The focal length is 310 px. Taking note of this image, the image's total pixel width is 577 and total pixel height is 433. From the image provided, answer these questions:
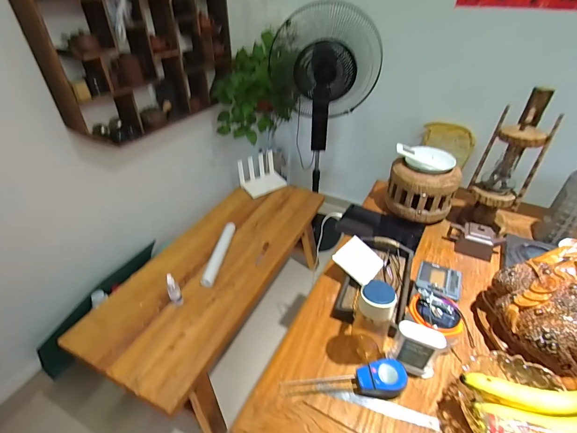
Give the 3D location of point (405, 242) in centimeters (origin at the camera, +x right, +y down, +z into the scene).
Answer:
(40.1, 9.0, 104.8)

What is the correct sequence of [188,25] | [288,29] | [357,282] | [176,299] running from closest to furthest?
1. [357,282]
2. [176,299]
3. [188,25]
4. [288,29]

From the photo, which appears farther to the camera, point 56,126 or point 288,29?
point 288,29

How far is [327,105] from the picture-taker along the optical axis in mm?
1515

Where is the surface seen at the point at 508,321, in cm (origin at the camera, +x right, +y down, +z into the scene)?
(45.4, 21.7, 63.4)

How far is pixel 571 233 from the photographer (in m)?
0.911

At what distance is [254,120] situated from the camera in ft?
5.506

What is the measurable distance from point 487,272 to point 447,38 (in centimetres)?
151.0

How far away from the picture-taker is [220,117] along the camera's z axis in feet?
5.452

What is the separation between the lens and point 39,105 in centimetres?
103.5

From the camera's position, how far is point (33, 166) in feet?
3.558

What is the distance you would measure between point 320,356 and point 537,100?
0.844 metres

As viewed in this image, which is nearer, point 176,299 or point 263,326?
point 176,299

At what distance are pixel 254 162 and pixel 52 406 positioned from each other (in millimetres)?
1354

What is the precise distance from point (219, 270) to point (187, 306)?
0.183m

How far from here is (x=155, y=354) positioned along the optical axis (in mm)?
949

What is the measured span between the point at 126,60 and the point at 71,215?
62.7cm

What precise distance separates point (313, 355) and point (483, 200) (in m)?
0.642

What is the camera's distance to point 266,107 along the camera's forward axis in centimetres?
168.7

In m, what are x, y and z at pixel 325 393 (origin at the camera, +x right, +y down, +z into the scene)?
(0.072, 0.344, 0.597)

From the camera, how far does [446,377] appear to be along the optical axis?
0.621m

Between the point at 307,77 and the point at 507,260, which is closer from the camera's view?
the point at 507,260

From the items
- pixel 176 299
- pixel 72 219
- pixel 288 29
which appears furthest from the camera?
pixel 288 29
